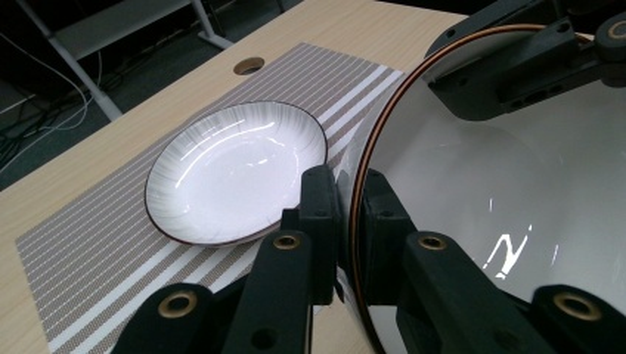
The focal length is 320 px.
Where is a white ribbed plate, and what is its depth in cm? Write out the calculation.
Position in the image: (236, 180)
Opposite edges: (165, 234), (304, 110)
Apparent span = √((304 - 165)² + (234 - 110)²) = 186 px
Actual span ≈ 17.9 cm
Distance = focal length · actual span / apparent span = 320 · 17.9 / 186 = 30.8 cm
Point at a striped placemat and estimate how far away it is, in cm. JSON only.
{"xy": [87, 250], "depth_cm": 31.4}
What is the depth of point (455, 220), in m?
0.146
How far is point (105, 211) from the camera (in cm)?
34.5
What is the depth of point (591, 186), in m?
0.134
